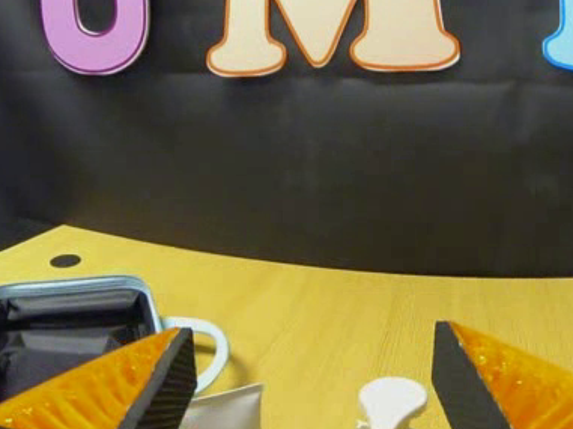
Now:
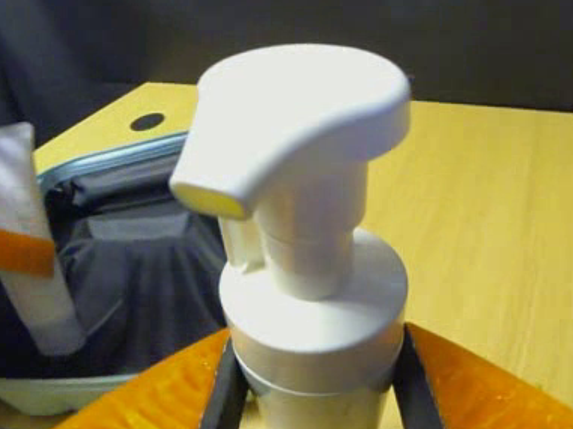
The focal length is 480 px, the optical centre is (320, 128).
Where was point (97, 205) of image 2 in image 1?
[28, 322]
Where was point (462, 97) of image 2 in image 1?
[336, 262]
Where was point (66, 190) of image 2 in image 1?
[3, 307]
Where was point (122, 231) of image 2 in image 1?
[51, 344]
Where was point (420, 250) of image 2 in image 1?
[293, 382]
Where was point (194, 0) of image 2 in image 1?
[116, 161]
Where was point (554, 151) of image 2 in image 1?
[409, 306]
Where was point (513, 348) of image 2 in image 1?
out of view
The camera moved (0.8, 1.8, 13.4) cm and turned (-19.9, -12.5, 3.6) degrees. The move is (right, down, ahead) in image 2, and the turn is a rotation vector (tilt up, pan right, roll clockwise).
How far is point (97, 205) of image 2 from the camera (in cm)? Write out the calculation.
Match in image 1: (28, 322)
Lens distortion: too large to triangulate
Depth by eye ≈ 47.1 cm
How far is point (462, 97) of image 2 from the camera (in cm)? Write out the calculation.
Match in image 1: (336, 262)
Lens distortion: too large to triangulate
Depth by eye ≈ 61.4 cm
